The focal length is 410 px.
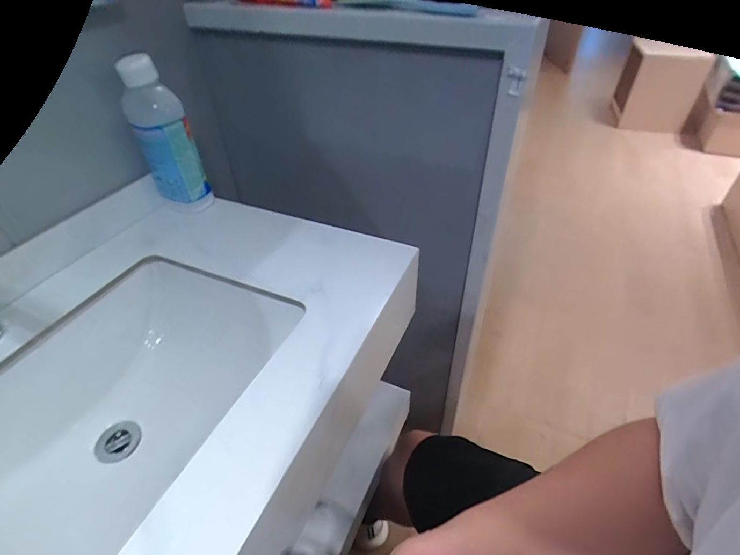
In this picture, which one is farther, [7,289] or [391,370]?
[391,370]

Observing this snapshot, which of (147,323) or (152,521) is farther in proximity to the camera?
(147,323)

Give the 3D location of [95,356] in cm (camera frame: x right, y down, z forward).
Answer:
(-41.0, 11.8, 61.4)

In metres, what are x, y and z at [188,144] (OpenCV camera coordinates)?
(-0.300, -0.220, 0.680)

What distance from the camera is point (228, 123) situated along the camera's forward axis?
0.854 metres

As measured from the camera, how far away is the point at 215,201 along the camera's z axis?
76.7 centimetres

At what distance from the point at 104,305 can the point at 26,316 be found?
96 mm

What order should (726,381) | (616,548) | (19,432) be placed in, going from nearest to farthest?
(726,381) < (616,548) < (19,432)

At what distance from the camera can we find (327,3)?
2.031ft

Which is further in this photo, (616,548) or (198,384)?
(198,384)

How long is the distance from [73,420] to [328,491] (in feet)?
1.433

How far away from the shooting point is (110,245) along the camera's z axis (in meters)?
0.681

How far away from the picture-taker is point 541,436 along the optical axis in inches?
47.70

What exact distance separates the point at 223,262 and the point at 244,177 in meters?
0.372

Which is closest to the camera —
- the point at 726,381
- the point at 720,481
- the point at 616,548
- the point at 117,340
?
the point at 720,481

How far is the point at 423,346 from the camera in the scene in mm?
1166

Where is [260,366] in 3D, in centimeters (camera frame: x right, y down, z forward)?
(-15.8, 12.9, 59.2)

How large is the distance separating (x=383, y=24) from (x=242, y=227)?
455mm

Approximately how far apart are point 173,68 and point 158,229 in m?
0.330

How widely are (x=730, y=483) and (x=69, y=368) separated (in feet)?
2.436

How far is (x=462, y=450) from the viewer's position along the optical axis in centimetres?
66.6

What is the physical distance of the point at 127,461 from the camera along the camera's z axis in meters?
0.566

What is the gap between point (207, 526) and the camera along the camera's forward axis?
365 mm
